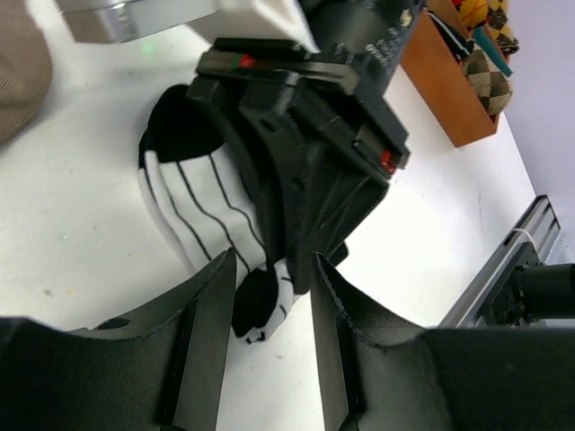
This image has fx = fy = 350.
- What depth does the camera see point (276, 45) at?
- About 124 mm from the camera.
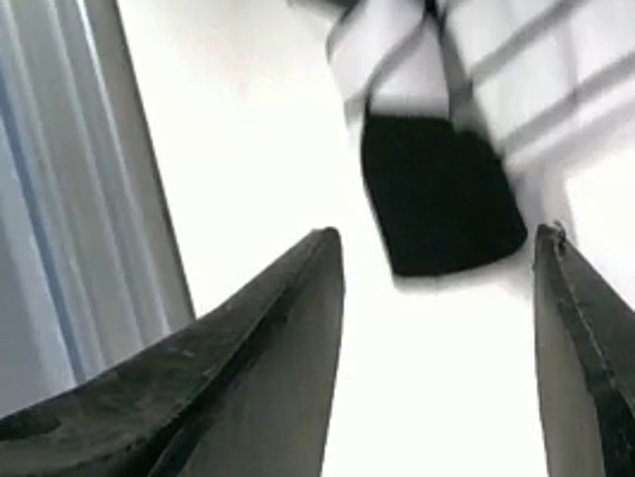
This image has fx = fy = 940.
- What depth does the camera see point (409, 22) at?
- About 189 mm from the camera.
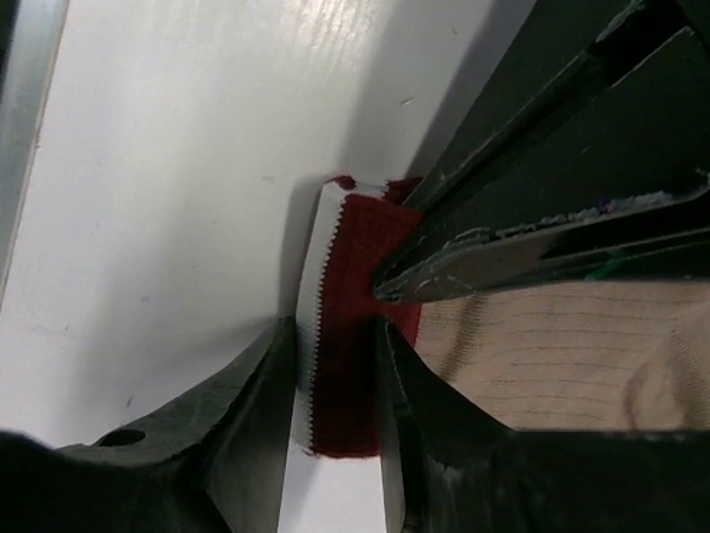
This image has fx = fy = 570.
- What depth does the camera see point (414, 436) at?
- About 76 mm from the camera.
